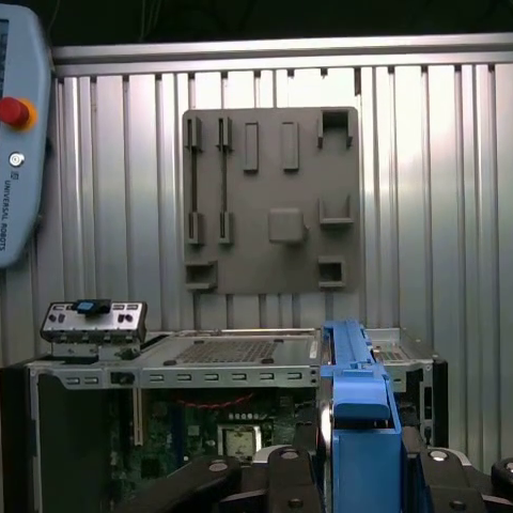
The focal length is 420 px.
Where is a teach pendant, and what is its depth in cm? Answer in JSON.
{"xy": [5, 128], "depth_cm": 47.0}
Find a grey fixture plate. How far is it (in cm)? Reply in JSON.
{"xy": [269, 197], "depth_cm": 49.5}
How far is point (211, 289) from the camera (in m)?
0.499
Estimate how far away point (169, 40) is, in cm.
133.7
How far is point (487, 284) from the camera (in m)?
0.501
